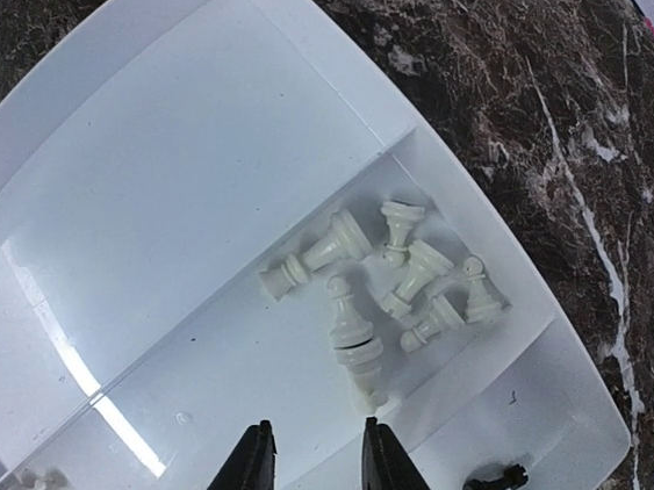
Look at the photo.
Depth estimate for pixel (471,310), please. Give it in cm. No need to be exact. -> Approximately 14 cm.
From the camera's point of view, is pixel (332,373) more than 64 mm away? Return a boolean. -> True
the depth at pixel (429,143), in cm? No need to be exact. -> Approximately 12 cm.
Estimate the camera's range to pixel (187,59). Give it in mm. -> Approximately 141 mm.
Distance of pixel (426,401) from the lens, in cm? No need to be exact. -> Approximately 14 cm.
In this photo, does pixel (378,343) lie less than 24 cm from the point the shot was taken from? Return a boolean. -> True
